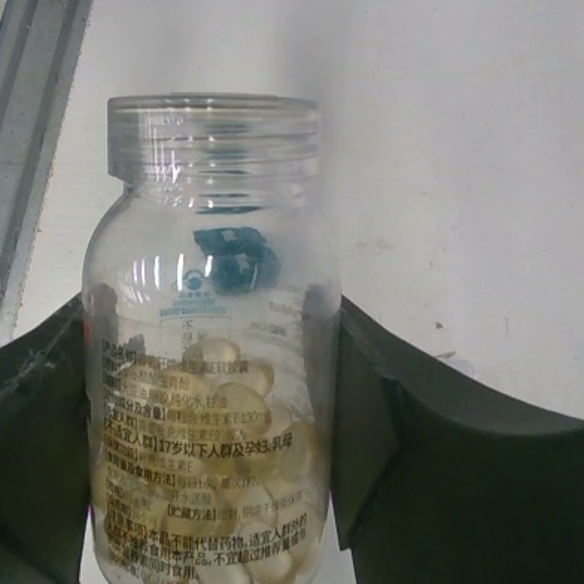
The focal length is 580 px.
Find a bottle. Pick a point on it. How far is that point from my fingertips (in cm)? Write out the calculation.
Where the fingertips would meet: pixel (212, 299), depth ≈ 14.9 cm
Bottle: pixel (210, 274), depth ≈ 9.4 cm
Ahead = object depth - fingertip depth = 9.4 - 14.9 = -5.5 cm
Right of the fingertips ≈ 0.0 cm
Down from the fingertips ≈ -1.0 cm
Total distance = √(ahead² + right² + down²) = √((-5.5)² + 0.0² + (-1.0)²) = 5.6 cm
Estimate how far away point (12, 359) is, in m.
0.094
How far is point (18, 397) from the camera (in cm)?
8.0
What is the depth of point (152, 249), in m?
0.097
